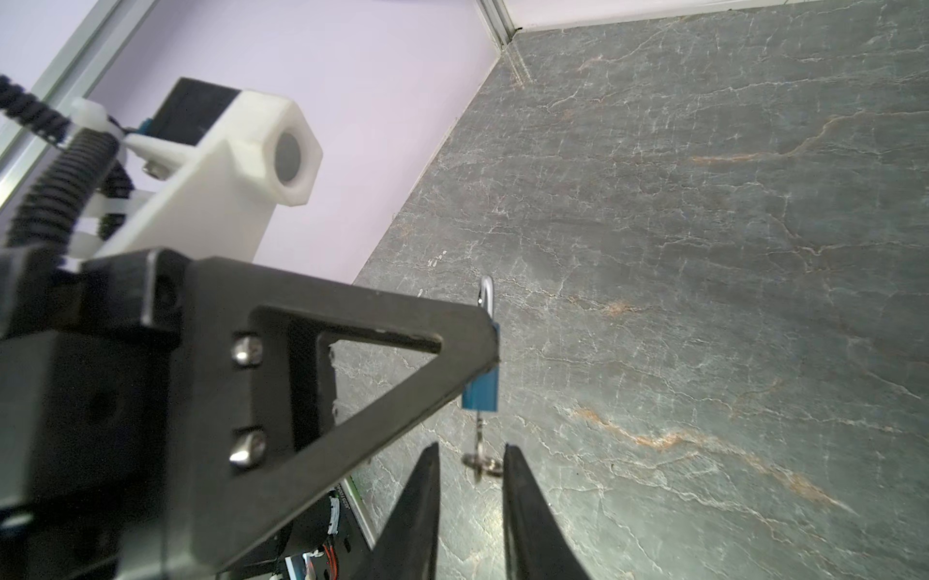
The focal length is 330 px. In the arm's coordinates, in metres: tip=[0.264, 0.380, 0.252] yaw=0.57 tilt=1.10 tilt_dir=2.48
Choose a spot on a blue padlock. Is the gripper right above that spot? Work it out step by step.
Blue padlock: at (482, 386)
Where the gripper would land: (465, 464)
Error right in the image ≈ 0.010 m
Error up in the image ≈ 0.017 m
Image right, in the arm's axes = (cos(yaw), sin(yaw)) = (cos(0.57), sin(0.57)) = (0.842, 0.540)
Image up, in the arm's axes = (-sin(yaw), cos(yaw)) = (-0.540, 0.842)
Move = error right × image right + error up × image up = 0.010 × (0.842, 0.540) + 0.017 × (-0.540, 0.842) = (-0.001, 0.020) m
Goal = tip + move = (0.264, 0.380) + (-0.001, 0.020) = (0.263, 0.400) m
Distance to move = √((-0.001)² + 0.020²) = 0.02002 m
Lined up (within 0.02 m)? 0.02002 ≥ 0.02, so no
